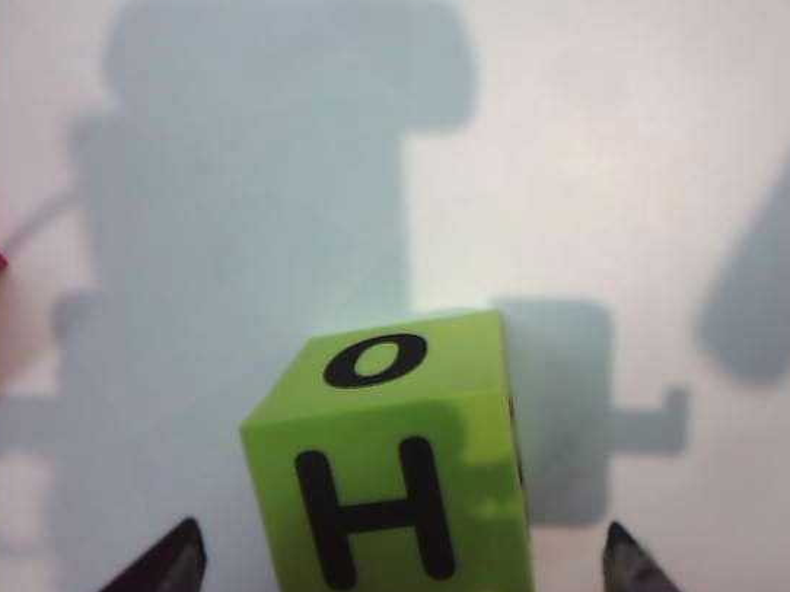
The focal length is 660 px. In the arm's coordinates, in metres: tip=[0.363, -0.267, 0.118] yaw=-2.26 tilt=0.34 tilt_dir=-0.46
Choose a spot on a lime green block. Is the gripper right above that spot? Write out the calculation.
Lime green block: pixel (382, 448)
Spot straight below the gripper: (424, 467)
Gap right in the picture ≈ -0.008 m
Gap up in the picture ≈ 0.004 m
Picture right, in the arm's axes = (cos(yaw), sin(yaw)) = (cos(-2.26), sin(-2.26)) = (-0.636, -0.772)
Picture up, in the arm's axes = (-sin(yaw), cos(yaw)) = (0.772, -0.636)
Move = gap right · picture right + gap up · picture up = -0.008 · (-0.636, -0.772) + 0.004 · (0.772, -0.636) = (0.008, 0.004) m
New position = tip + move = (0.363, -0.267) + (0.008, 0.004) = (0.371, -0.263) m
Distance to move = √(0.008² + 0.004²) = 0.009 m
Lined up (within 0.02 m)? 0.009 < 0.02, so yes
